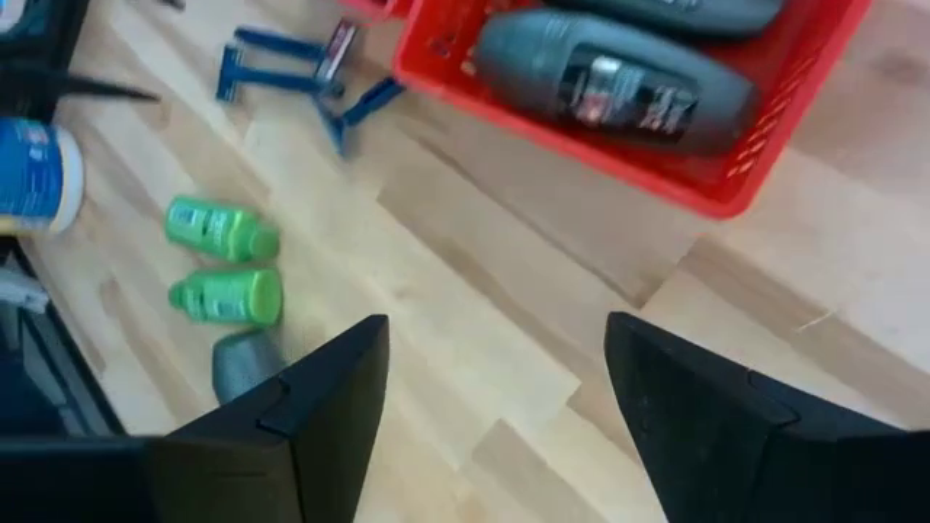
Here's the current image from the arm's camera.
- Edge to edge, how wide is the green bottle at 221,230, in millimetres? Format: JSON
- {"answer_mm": 33}
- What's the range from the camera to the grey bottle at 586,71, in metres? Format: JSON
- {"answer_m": 0.181}
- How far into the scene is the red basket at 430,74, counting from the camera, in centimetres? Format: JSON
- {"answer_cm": 21.4}
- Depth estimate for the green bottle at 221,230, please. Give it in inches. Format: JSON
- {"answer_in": 12.2}
